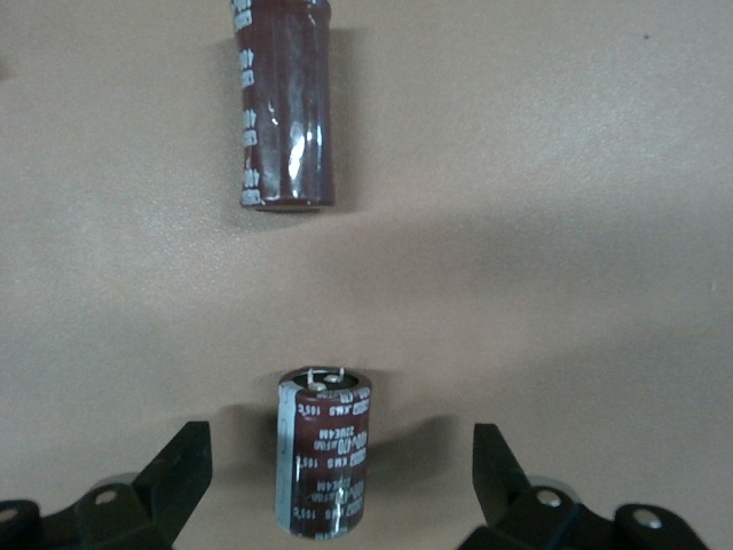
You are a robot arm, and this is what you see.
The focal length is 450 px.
Exercise: find the lateral displacement from the fingertips to the capacitor near x=324, y=400. Answer in mm. Digits only. Count left as positive.

3

Please tell me the depth of the capacitor near x=324, y=400 as seen from the camera. Answer in mm. Digits only.

132

